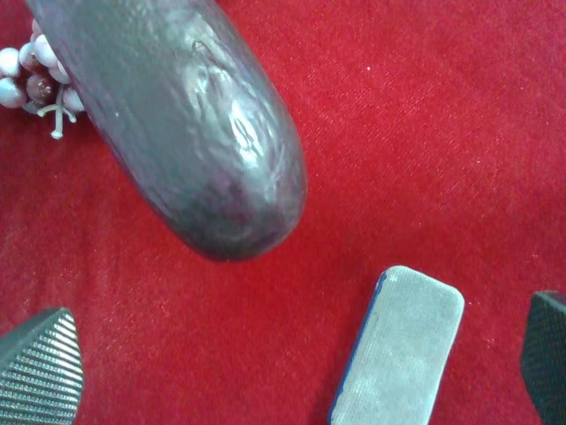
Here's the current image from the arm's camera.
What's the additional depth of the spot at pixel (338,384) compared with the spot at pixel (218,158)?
23.2 cm
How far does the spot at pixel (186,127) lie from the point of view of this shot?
12.0 cm
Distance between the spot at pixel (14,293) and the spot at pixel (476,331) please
30.4 cm
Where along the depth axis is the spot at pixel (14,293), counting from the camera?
33.6 cm
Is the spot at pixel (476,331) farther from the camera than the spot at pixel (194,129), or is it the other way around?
The spot at pixel (476,331)
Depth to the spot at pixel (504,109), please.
43.4 cm
